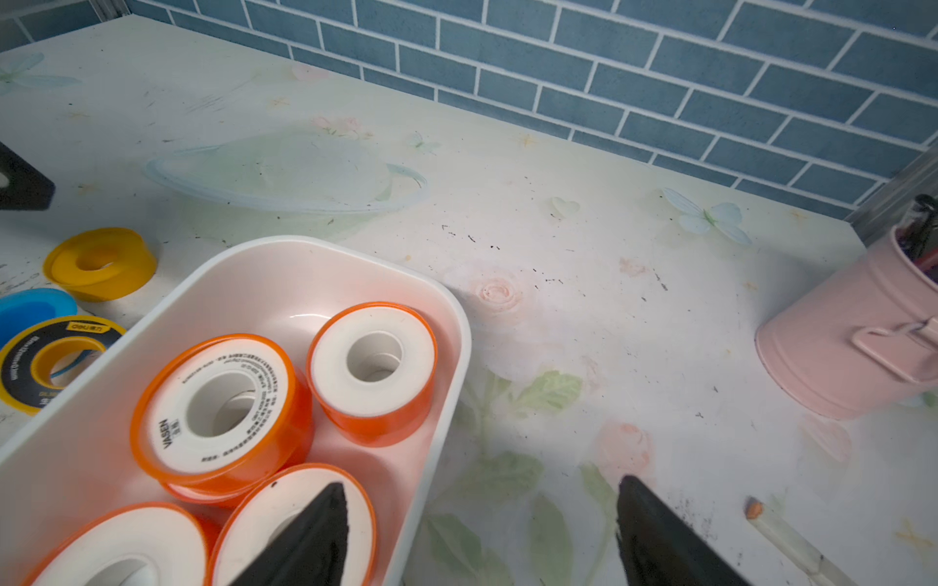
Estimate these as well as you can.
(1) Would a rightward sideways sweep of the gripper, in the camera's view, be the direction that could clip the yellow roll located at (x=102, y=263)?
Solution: no
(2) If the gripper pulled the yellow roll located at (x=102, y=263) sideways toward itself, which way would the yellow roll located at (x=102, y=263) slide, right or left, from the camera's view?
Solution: right
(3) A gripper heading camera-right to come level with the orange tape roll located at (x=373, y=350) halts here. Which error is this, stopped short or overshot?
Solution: overshot
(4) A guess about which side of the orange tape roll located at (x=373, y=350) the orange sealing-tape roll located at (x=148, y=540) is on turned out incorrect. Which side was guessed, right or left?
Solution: right
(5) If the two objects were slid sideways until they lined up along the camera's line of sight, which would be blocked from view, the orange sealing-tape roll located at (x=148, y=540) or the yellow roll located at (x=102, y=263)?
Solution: the yellow roll
